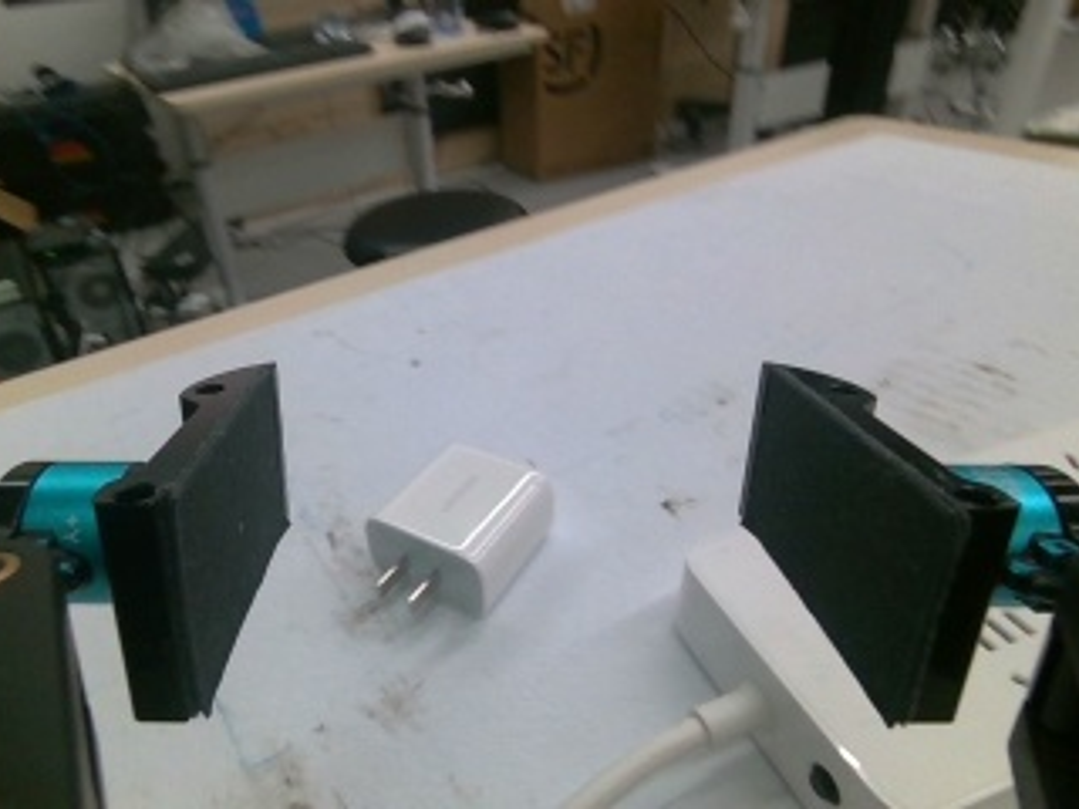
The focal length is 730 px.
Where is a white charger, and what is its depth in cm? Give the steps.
Position in the image: (463, 527)
Edge pixels: (409, 585), (528, 465)
Apparent size = √((528 − 409)² + (585 − 465)²) = 169 px
Physical size ≈ 5.8 cm
Depth = focal length × physical size ÷ apparent size = 730 × 5.8 ÷ 169 = 25.1 cm
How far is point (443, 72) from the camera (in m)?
1.997
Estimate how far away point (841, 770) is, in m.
0.165
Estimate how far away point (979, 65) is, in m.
2.637
